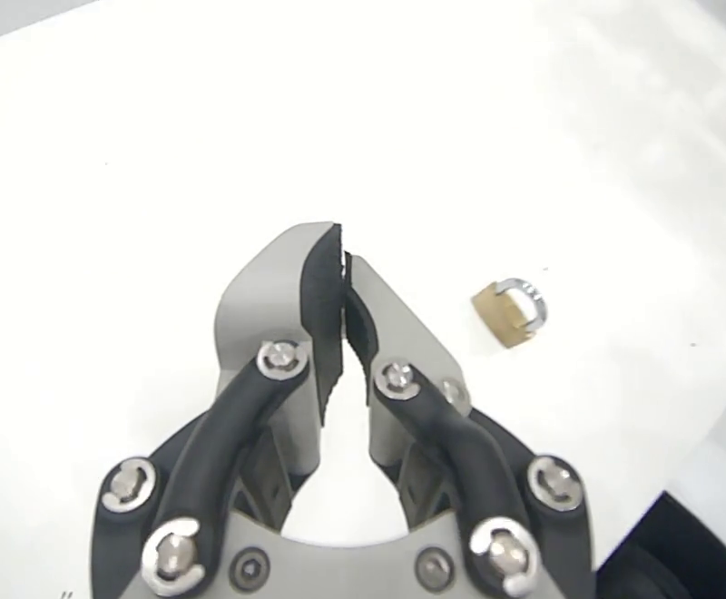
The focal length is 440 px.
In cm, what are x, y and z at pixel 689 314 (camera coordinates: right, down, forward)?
(27.1, 1.3, 35.5)

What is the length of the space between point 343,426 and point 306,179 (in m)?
0.18

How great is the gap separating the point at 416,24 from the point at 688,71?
0.31 meters

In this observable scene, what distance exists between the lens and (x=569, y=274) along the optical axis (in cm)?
34.7

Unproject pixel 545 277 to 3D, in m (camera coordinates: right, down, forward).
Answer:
(0.145, -0.018, 0.343)

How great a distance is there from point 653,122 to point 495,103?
170 millimetres

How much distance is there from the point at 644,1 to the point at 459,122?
334 millimetres

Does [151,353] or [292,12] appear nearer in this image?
[151,353]

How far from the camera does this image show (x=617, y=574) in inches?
24.12

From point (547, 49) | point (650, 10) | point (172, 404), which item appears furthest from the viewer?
point (650, 10)

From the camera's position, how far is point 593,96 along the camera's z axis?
41.2 cm

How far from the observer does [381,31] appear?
39.6 cm

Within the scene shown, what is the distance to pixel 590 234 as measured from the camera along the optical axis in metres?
0.36

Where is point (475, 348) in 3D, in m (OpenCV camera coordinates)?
(0.081, 0.035, 0.314)

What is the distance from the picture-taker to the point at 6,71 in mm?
322

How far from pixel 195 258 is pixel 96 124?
141mm

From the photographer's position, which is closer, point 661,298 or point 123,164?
point 123,164

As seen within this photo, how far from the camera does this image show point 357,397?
289 millimetres

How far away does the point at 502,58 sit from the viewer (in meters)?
0.41

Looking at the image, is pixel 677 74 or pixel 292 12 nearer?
pixel 292 12

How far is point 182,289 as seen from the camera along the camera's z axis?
292 millimetres

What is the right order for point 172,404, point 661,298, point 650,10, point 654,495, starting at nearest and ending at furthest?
point 172,404 → point 654,495 → point 661,298 → point 650,10

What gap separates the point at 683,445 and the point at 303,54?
17.37 inches
